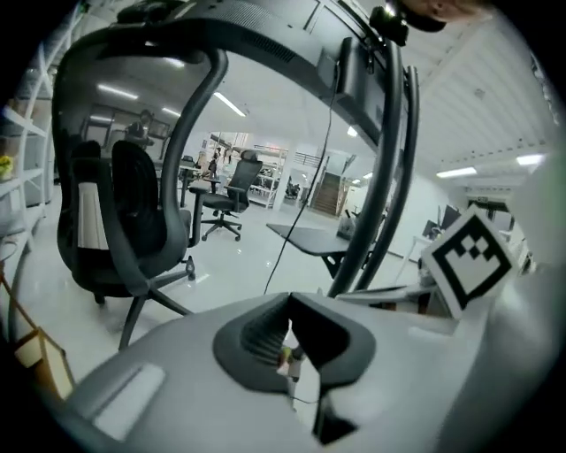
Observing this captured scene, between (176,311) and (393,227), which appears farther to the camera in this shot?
(176,311)

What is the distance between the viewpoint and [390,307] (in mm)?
96

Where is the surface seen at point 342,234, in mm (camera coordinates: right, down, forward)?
(233, 30, 527)

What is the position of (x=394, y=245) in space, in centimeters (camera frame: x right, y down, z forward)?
(290.3, 50.4, 297.8)

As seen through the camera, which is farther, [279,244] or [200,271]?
[279,244]

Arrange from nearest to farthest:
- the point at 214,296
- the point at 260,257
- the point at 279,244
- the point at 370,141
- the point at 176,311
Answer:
1. the point at 370,141
2. the point at 176,311
3. the point at 214,296
4. the point at 260,257
5. the point at 279,244

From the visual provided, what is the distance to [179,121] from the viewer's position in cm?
20.4

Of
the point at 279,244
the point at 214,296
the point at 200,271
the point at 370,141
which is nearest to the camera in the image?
the point at 370,141

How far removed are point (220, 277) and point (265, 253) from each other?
0.625 metres

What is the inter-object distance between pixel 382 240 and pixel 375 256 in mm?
62

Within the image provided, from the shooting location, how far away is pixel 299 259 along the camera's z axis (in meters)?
1.555

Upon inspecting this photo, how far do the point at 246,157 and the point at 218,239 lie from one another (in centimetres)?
109.5

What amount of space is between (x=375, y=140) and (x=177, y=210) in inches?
25.74

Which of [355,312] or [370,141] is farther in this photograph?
[370,141]

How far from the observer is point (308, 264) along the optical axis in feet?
4.889

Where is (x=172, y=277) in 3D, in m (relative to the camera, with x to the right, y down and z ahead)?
(-0.649, 0.288, 0.594)

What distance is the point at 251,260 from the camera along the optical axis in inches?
49.74

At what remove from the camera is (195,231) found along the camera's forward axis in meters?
0.522

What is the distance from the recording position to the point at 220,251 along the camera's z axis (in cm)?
123.2

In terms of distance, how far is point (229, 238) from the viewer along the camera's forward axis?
1559mm

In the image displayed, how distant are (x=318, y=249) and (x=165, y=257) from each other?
1.350 ft

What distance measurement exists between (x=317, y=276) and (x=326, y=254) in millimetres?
1146

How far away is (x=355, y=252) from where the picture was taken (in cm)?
28.9
